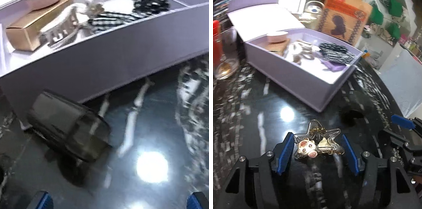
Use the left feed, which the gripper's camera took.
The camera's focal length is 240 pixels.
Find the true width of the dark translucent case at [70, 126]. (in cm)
around 3.1 centimeters

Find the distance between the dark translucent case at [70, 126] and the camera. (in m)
around 0.135 meters

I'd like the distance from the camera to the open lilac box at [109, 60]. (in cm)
around 19.4 centimeters

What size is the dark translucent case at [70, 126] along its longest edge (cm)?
around 6.4 centimeters

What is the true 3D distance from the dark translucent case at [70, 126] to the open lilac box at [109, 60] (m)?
around 0.084 meters

